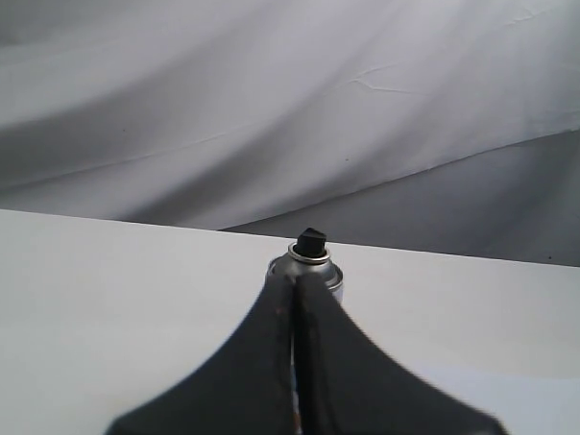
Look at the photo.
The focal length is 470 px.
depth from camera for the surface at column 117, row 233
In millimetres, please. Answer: approximately 668mm
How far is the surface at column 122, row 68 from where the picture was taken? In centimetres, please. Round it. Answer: approximately 83cm
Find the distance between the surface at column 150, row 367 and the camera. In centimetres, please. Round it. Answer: approximately 43cm
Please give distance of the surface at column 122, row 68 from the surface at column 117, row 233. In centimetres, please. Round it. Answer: approximately 34cm
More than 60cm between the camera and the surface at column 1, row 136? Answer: yes
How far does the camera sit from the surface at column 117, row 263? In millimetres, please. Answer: approximately 592mm
